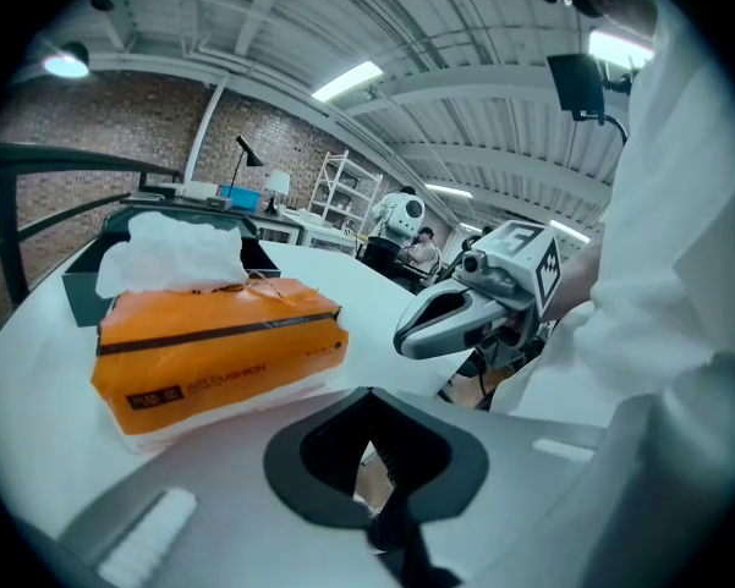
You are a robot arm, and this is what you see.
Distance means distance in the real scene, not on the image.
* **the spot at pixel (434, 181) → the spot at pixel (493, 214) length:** 71.1 inches
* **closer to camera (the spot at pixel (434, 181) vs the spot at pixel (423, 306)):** The spot at pixel (423, 306)
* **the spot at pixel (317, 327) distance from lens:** 4.4 inches
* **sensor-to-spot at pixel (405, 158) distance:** 141.8 inches
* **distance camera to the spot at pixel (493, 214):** 163.5 inches
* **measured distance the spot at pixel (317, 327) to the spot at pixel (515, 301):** 6.1 inches
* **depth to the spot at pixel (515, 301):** 5.1 inches
